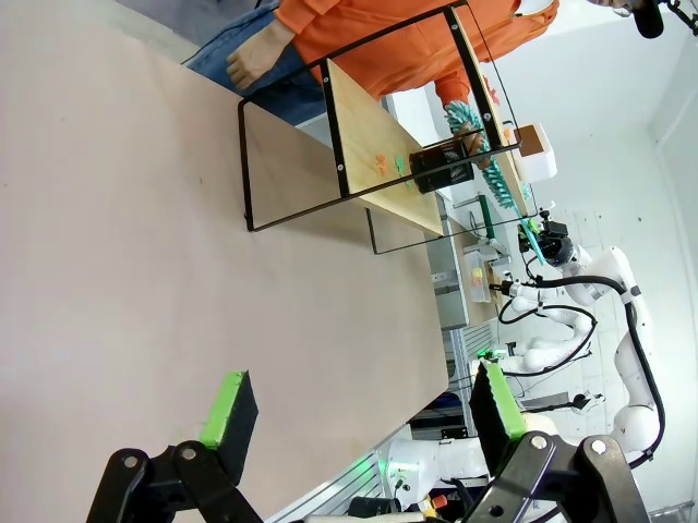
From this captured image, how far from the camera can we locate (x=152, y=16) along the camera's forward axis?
141.2 cm

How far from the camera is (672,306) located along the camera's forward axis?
2.251 m

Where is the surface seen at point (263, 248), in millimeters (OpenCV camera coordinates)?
(-131, -43, 539)

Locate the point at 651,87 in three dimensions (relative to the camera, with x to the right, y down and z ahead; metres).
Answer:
(2.029, -1.321, 1.928)

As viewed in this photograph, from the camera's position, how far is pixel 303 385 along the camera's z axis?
0.551m

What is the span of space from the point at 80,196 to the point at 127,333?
0.139 m

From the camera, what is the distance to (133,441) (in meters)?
0.299

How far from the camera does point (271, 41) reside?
1.943 ft

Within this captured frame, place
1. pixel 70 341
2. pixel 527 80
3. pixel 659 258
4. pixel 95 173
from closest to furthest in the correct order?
pixel 70 341, pixel 95 173, pixel 527 80, pixel 659 258

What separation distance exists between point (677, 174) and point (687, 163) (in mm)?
182

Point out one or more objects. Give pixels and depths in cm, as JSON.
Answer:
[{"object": "shelf", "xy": [377, 153], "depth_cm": 54.8}]

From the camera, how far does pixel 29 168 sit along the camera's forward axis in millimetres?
255

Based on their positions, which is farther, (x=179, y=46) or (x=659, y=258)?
(x=659, y=258)

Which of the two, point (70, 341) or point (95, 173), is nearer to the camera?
point (70, 341)

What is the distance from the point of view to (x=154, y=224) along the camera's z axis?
0.381m

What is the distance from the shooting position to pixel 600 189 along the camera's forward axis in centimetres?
261.0

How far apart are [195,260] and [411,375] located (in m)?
0.655

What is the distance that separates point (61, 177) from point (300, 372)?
0.401 metres
